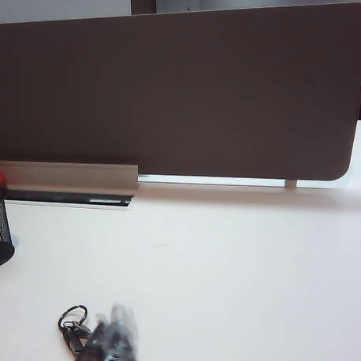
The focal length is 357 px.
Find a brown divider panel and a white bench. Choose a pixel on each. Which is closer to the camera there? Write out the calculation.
Brown divider panel: at (146, 95), depth ~ 72.8 cm
White bench: at (241, 268), depth ~ 49.5 cm
Comparison: 49.5 < 72.8
Closer to the camera: white bench
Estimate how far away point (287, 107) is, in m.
0.686
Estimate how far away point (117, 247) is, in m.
0.557
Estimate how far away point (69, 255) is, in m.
0.542
